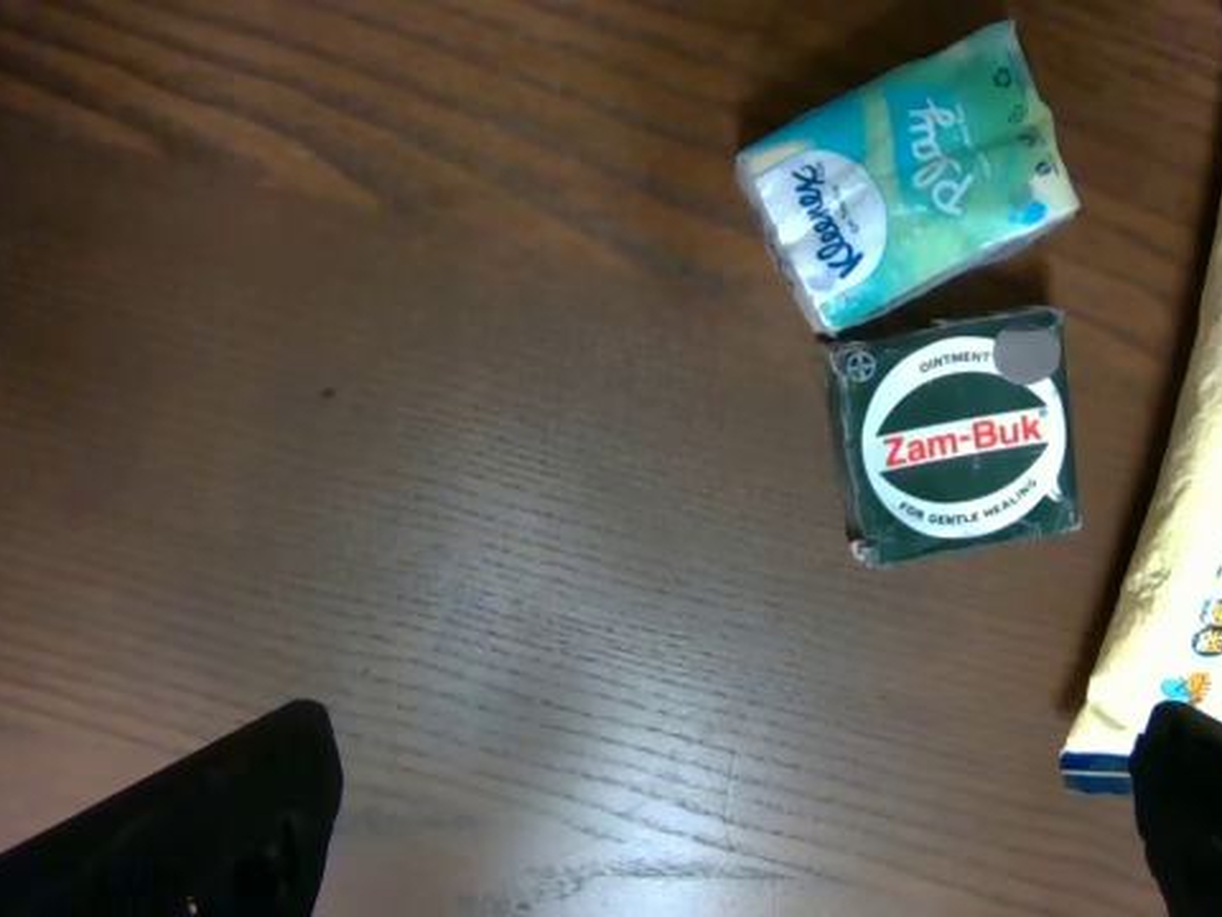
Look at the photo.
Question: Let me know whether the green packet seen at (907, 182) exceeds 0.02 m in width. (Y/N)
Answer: Y

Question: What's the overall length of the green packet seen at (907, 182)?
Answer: 0.076 m, roughly.

